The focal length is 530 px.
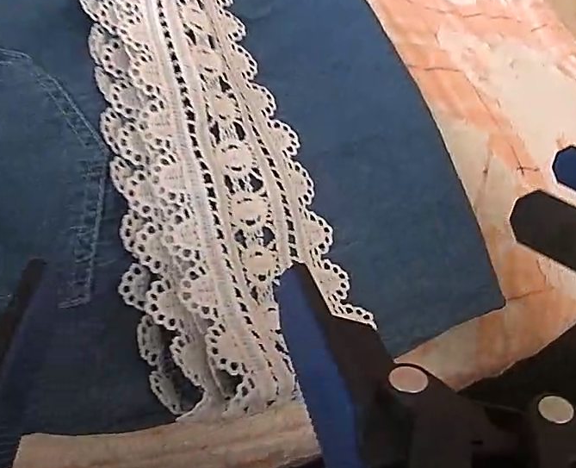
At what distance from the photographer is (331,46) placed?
253mm

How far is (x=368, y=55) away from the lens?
0.857 feet

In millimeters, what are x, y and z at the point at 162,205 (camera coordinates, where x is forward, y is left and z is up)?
(167, 40, 9)

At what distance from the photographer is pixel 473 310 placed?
23.0 centimetres

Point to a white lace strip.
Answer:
(207, 171)

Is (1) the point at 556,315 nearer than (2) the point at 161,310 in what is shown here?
No

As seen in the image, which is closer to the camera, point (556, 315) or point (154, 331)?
point (154, 331)

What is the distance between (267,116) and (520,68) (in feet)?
1.001

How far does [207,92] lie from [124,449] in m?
0.131

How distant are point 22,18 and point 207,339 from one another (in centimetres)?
13.6

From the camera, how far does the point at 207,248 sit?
0.548 feet

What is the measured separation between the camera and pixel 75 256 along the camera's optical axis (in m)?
0.157

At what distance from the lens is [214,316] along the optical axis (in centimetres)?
15.9

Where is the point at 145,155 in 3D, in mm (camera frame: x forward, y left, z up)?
(170, 47, 26)

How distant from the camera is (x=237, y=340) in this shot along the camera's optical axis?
0.520 feet

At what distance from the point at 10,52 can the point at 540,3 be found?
0.623 metres

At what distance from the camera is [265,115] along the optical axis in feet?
0.673

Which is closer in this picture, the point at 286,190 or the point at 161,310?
the point at 161,310
